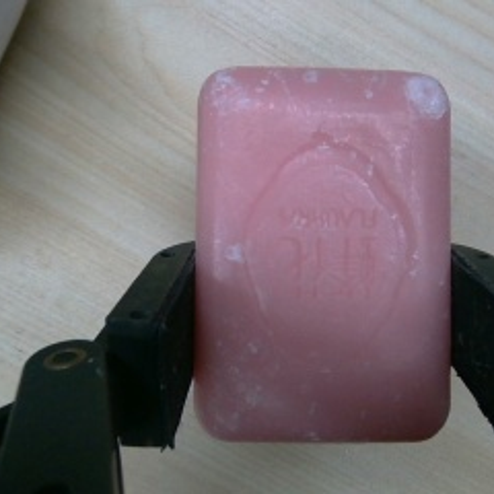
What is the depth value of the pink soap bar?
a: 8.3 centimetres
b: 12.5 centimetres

a: 8.3 centimetres

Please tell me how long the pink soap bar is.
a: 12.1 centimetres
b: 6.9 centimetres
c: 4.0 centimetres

b: 6.9 centimetres

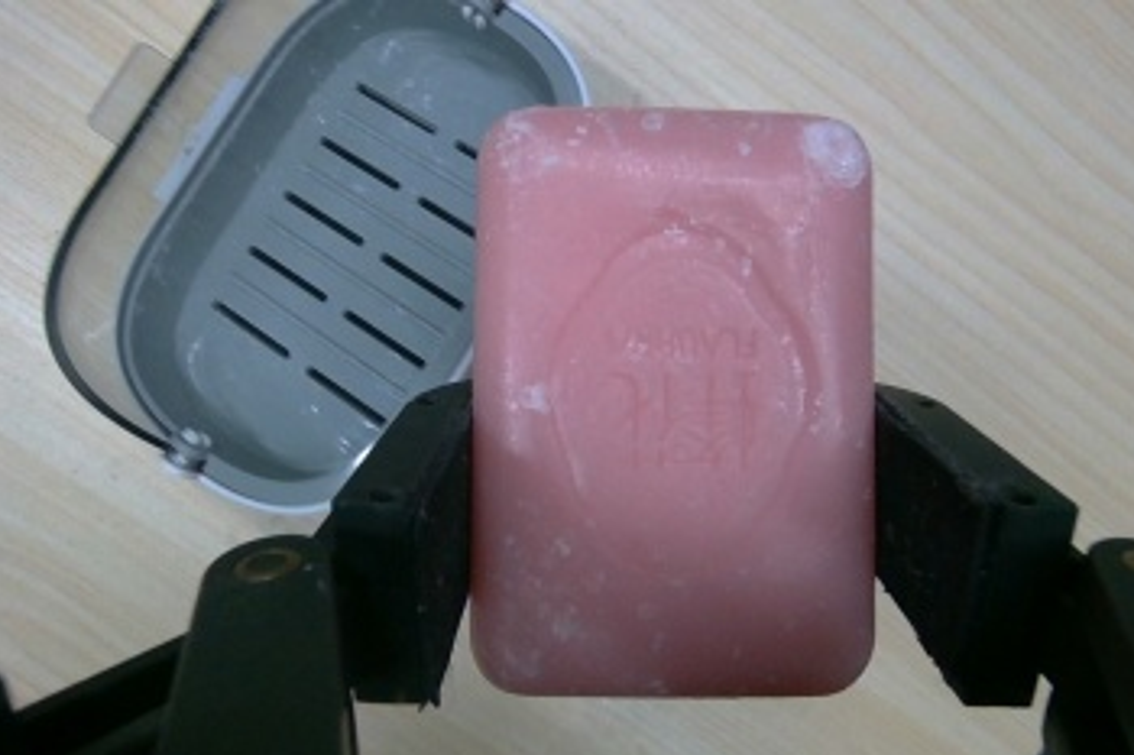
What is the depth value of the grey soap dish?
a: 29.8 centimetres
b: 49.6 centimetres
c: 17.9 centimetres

c: 17.9 centimetres

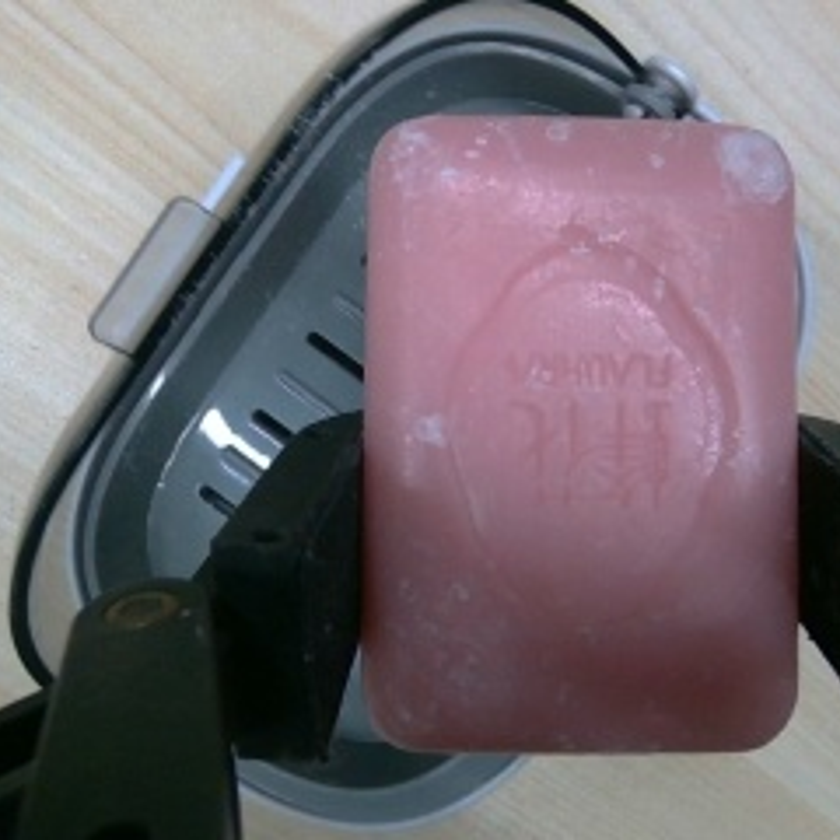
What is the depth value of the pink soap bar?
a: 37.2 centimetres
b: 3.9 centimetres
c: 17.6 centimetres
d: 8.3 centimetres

d: 8.3 centimetres

